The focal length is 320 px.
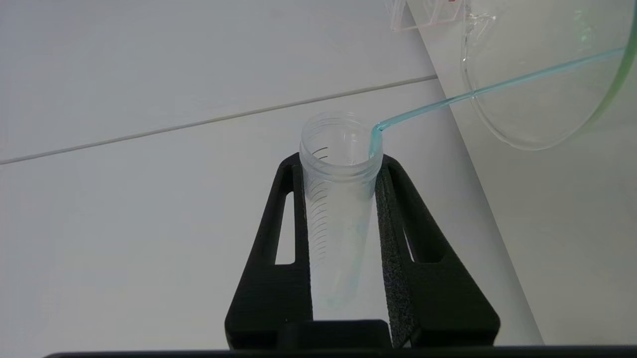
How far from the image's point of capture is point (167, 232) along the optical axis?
1.299 ft

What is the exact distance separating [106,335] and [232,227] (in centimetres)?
18.4

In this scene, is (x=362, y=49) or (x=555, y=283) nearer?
(x=555, y=283)

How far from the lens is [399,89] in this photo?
430mm

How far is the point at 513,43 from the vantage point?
0.905 ft

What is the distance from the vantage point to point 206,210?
399 millimetres

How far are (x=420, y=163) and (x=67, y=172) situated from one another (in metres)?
0.472

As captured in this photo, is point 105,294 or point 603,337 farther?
point 105,294

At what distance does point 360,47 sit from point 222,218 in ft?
0.991

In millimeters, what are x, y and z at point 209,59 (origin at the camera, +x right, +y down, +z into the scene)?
(-157, -173, 472)

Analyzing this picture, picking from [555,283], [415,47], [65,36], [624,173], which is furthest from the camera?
[65,36]

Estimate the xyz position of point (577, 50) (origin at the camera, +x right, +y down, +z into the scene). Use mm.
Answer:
(179, -86, 217)

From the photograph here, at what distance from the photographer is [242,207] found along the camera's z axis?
39.4cm

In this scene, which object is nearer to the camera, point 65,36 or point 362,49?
point 362,49

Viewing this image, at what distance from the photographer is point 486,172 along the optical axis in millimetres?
379

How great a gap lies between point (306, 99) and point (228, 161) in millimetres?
133

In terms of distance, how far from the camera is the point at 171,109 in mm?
452

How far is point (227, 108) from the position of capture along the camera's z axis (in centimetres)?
44.4

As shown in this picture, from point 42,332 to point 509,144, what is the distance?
551 mm

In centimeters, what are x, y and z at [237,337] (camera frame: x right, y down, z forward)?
(-1.6, 3.3, 6.6)

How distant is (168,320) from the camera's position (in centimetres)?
35.8

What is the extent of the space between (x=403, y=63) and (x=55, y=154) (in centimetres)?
50.4

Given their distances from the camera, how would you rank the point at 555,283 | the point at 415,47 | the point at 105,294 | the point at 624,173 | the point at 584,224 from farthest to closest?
the point at 415,47 → the point at 105,294 → the point at 555,283 → the point at 584,224 → the point at 624,173
